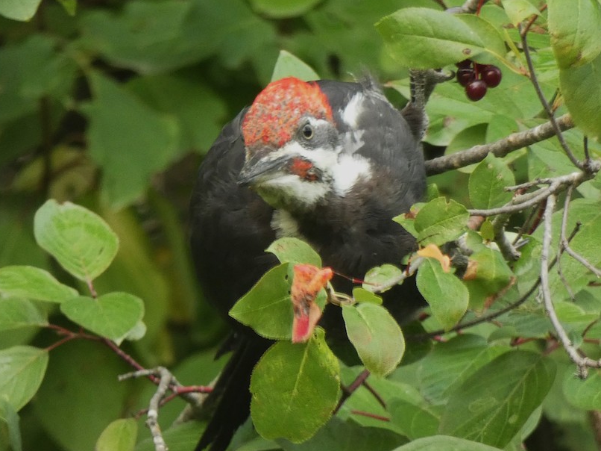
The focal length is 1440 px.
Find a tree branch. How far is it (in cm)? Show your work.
Location: (499, 147)
Edge pixels: (426, 170), (573, 122)
Apparent span = √((573 - 426)² + (170 - 122)²) = 155 px
Real span ≈ 7.6 cm
Depth = focal length · real span / apparent span = 1440 · 7.6 / 155 = 70.6 cm
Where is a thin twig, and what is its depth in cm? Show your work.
Location: (549, 295)
Edge pixels: (547, 196), (581, 377)
Apparent span = √((581 - 547)² + (377 - 196)²) = 184 px
Real span ≈ 7.5 cm
Depth = focal length · real span / apparent span = 1440 · 7.5 / 184 = 58.7 cm
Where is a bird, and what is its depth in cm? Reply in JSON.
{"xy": [306, 198], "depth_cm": 79.7}
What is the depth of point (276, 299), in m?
0.556
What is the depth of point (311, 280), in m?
0.554
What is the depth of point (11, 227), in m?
1.074
